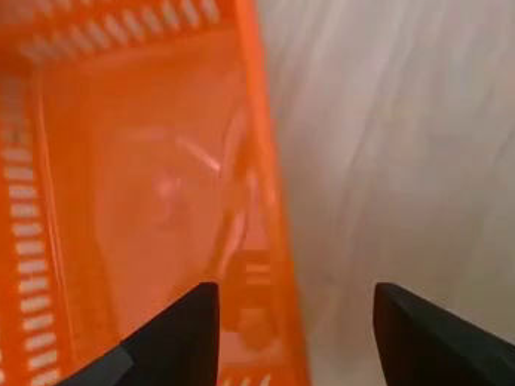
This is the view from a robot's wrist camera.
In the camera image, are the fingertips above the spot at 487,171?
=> No.
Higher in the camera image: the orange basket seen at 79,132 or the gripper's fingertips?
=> The orange basket seen at 79,132.
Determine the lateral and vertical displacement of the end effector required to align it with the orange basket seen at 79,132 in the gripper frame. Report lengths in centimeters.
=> 7.7 cm left and 2.5 cm up.
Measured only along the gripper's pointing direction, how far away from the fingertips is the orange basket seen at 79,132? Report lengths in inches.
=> 3.6 in.
